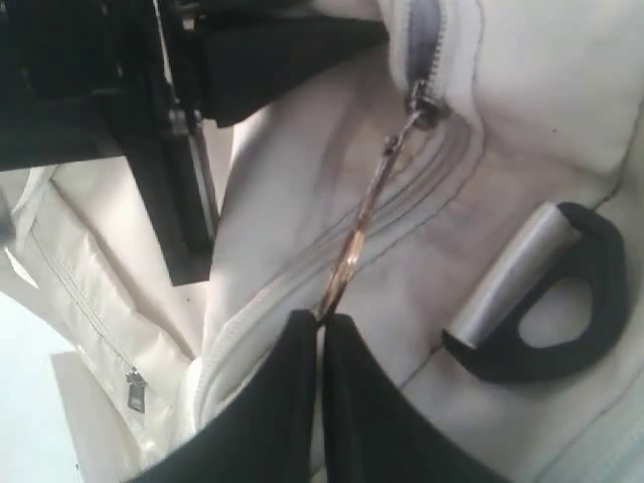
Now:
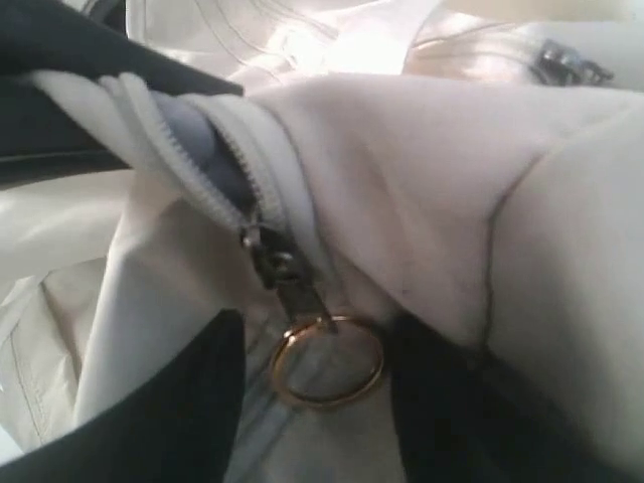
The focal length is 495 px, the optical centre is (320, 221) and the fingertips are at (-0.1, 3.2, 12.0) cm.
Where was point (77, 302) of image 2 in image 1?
[87, 188]
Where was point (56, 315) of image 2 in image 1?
[70, 202]
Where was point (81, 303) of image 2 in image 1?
[90, 188]
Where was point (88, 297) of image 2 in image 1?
[96, 182]
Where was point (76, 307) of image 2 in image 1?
[87, 192]
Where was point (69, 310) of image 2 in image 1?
[82, 197]
